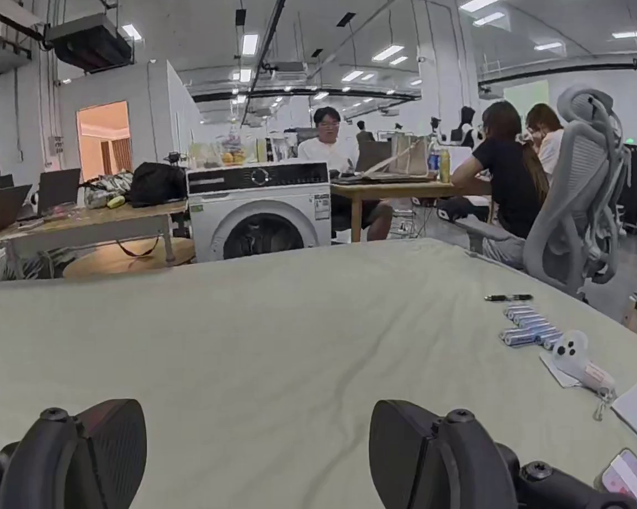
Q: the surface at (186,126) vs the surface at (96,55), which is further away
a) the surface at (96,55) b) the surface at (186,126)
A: b) the surface at (186,126)
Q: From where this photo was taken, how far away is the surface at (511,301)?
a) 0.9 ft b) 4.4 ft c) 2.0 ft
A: c) 2.0 ft
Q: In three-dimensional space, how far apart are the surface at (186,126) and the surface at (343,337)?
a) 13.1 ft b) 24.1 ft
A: b) 24.1 ft
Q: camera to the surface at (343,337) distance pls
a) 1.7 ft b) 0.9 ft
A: a) 1.7 ft
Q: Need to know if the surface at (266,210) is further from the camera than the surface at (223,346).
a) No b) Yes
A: b) Yes
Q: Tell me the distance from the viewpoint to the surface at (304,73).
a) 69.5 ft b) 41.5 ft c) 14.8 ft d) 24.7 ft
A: d) 24.7 ft
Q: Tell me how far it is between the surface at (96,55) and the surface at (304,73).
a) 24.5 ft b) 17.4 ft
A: b) 17.4 ft
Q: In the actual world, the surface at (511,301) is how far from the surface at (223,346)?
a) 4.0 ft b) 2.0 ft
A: b) 2.0 ft
